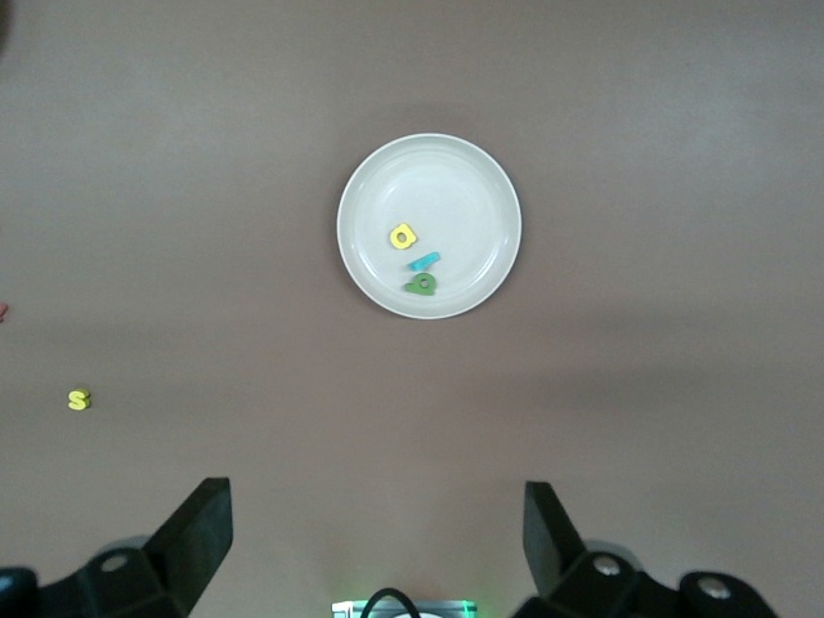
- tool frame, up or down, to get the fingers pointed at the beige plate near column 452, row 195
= up
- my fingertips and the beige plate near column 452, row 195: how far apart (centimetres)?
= 43.1
